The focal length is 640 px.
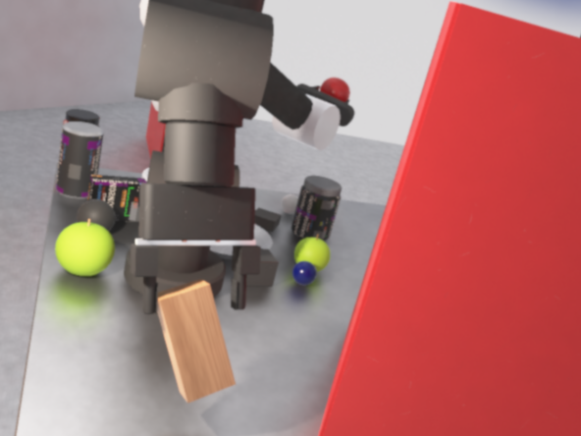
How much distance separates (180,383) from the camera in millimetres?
667

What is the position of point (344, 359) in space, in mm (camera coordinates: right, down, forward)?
(54, 142, 632)

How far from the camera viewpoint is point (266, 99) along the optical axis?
50.30 inches

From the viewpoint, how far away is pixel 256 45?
24.28 inches

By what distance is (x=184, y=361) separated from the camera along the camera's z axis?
0.649 metres

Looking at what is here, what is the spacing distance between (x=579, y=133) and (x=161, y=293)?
1.407 ft

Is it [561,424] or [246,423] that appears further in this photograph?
[246,423]

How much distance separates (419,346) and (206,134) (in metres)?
0.290

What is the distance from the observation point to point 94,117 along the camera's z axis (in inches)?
47.08

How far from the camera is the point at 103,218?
3.325 feet

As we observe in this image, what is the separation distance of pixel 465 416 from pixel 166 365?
359 mm

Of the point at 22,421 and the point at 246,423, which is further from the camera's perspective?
the point at 246,423

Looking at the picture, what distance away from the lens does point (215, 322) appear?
2.162 feet

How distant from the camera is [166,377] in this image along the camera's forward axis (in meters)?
0.756

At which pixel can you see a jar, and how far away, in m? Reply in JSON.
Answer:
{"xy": [316, 207], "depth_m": 1.185}

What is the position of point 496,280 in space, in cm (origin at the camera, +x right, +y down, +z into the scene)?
(18.6, 5.7, 56.3)

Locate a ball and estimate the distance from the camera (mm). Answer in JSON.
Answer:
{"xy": [304, 272], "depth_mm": 1022}

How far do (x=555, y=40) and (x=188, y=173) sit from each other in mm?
352
